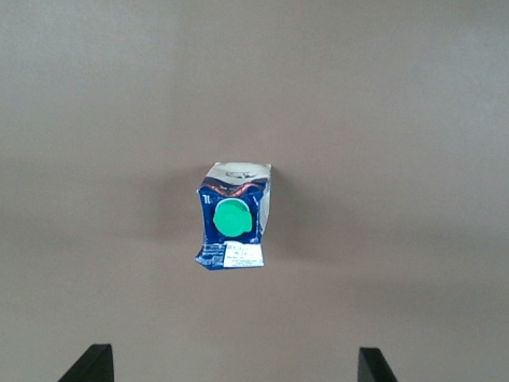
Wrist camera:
Question: Can you tell how far the green cap located at [232, 220] is from the camera?
Answer: The distance from the camera to the green cap located at [232, 220] is 365 millimetres.

Question: What would it take, sideways and vertically, for the arm to point at the green cap located at [232, 220]?
Answer: The planar move that aligns the end effector with the green cap located at [232, 220] is 17 millimetres to the left and 24 millimetres up.

